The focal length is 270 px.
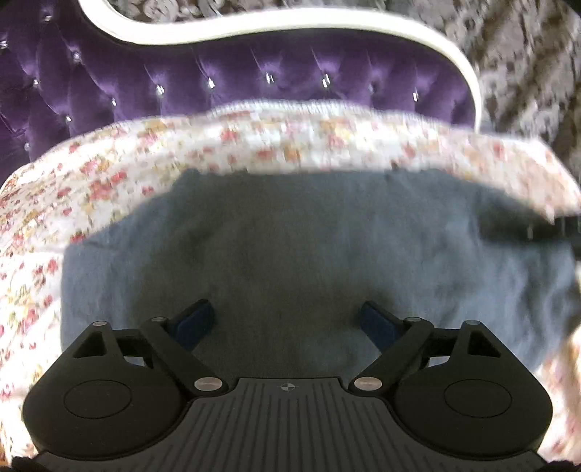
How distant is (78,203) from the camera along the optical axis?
223 millimetres

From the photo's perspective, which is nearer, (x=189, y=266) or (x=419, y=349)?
(x=419, y=349)

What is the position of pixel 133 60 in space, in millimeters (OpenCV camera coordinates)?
(-251, -296, 314)

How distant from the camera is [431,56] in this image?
357mm

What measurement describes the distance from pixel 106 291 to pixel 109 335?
0.10 metres

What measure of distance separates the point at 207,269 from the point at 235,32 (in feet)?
1.26

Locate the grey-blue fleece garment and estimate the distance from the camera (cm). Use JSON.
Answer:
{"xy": [291, 247], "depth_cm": 18.8}

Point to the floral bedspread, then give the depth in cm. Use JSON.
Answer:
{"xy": [109, 174], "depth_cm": 25.8}

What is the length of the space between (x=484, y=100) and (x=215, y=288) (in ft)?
2.21

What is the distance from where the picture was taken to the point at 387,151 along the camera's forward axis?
31.3 centimetres

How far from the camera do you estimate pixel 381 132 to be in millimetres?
338

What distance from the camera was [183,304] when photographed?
15.5 centimetres

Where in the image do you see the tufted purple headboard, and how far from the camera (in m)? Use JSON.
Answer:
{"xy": [182, 84], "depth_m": 0.359}

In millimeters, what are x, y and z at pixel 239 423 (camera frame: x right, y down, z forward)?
(-10, 38, 48)

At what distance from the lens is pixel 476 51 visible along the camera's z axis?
36.2 cm

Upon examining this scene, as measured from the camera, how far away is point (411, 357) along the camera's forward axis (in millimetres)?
70

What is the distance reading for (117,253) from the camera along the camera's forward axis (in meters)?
0.17

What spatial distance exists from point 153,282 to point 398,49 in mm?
490

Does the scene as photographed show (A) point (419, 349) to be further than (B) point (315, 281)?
No

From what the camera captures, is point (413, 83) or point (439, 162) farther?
point (413, 83)
